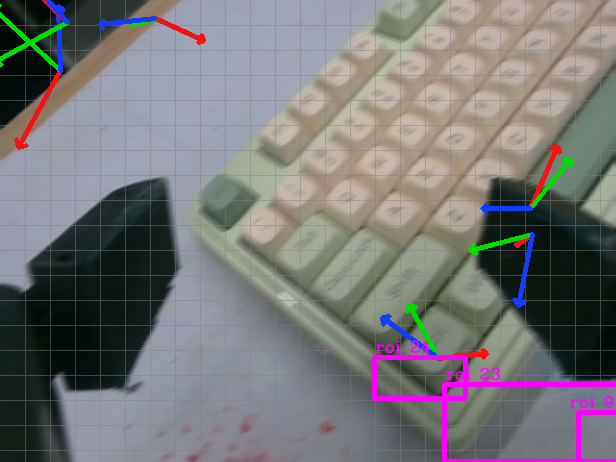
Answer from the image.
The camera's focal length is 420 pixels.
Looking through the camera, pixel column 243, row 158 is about nineteen centimetres away.
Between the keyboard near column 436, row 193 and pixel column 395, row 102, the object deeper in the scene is pixel column 395, row 102.
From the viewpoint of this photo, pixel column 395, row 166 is sixteen centimetres away.
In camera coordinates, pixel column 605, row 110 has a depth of fifteen centimetres.
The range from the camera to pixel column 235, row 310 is nineteen centimetres.
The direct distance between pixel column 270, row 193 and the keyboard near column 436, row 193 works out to seven centimetres.
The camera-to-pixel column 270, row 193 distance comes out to eighteen centimetres.
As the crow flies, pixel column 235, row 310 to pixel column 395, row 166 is nine centimetres.
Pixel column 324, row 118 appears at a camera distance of eighteen centimetres.
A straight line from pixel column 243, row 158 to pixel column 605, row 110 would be fourteen centimetres long.
